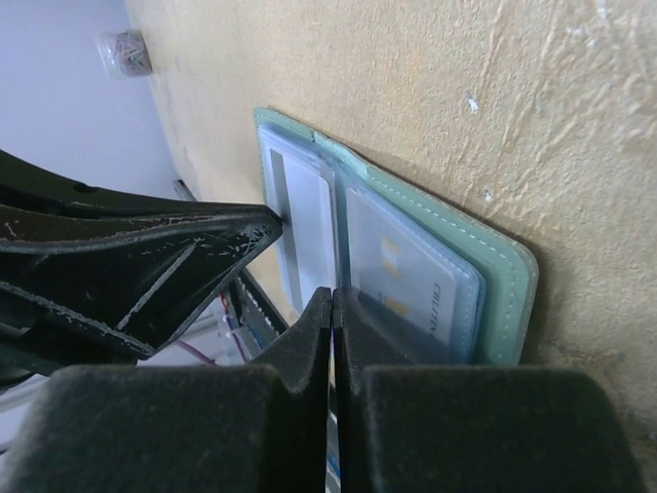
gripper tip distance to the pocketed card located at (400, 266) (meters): 0.043
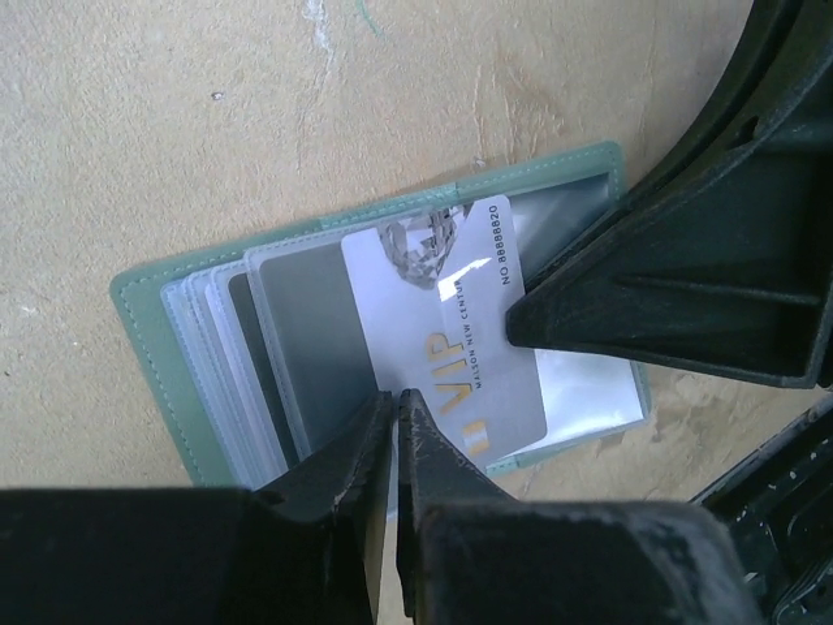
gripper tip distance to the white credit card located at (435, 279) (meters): 0.038
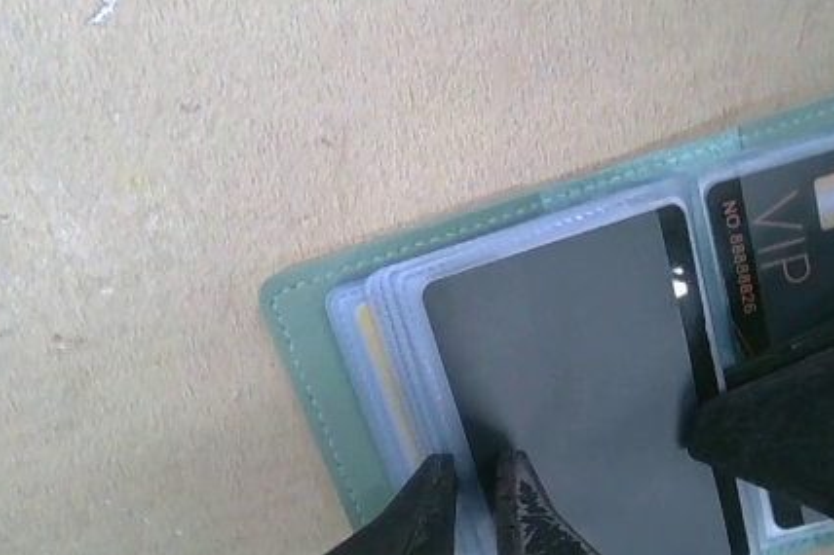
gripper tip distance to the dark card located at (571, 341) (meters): 0.034
